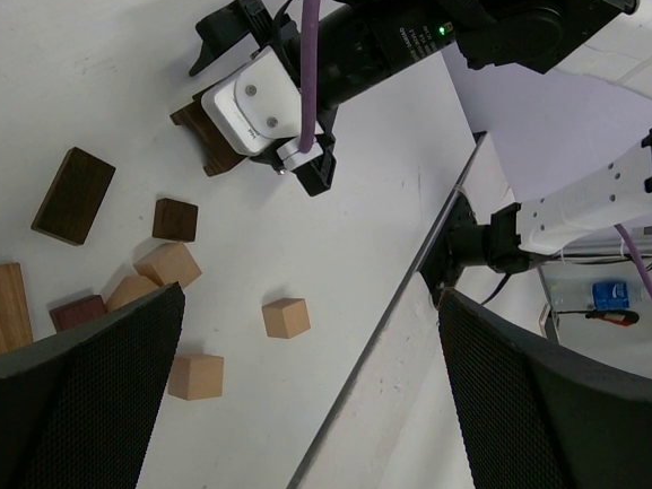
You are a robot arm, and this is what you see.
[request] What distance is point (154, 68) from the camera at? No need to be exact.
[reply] The camera is 35 cm from point (154, 68).
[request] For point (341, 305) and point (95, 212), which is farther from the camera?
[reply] Point (341, 305) is the more distant one.
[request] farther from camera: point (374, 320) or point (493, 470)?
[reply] That's point (374, 320).
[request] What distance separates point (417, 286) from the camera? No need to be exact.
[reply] That's 62 cm.
